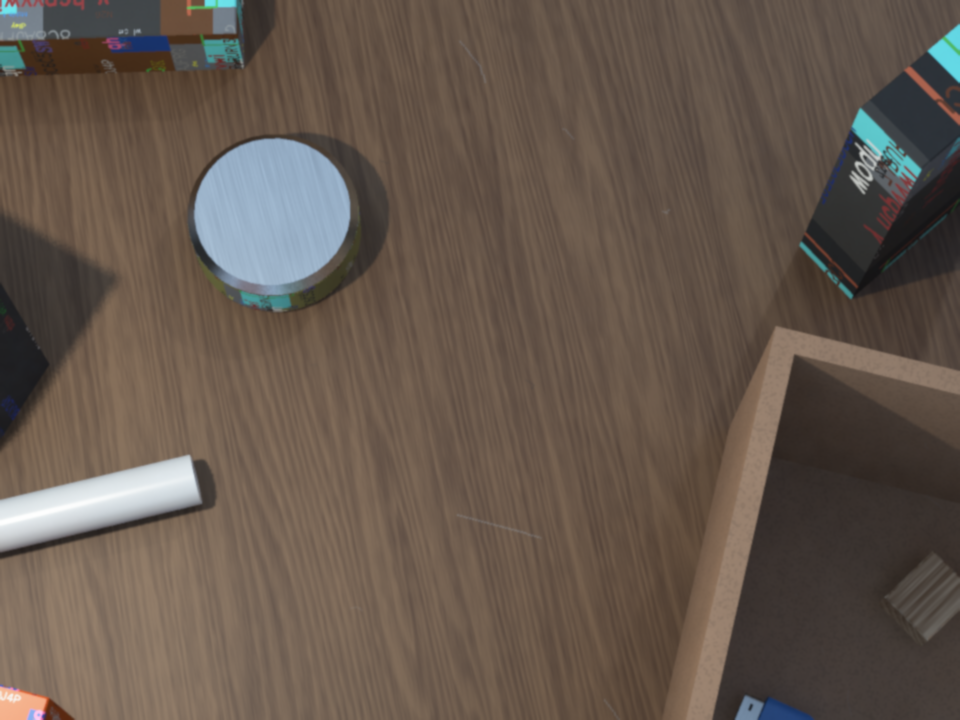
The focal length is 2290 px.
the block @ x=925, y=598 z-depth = 1092 mm
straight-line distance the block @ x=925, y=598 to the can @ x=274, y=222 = 365 mm
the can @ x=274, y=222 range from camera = 1127 mm
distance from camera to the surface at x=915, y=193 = 1026 mm
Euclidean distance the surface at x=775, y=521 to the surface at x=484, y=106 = 262 mm
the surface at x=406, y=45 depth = 1193 mm
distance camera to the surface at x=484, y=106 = 1184 mm
